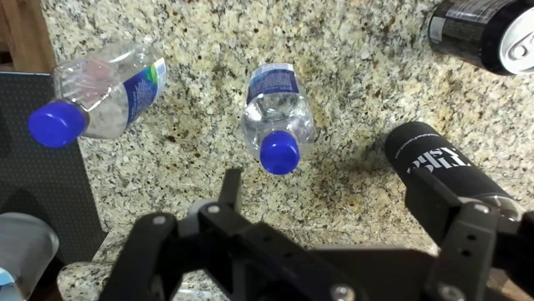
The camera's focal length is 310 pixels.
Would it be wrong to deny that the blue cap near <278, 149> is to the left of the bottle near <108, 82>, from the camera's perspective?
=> no
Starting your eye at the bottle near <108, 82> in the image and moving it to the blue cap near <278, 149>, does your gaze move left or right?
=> right
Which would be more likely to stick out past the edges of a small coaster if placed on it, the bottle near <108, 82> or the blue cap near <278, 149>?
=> the bottle
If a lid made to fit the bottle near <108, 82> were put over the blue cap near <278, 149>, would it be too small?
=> no
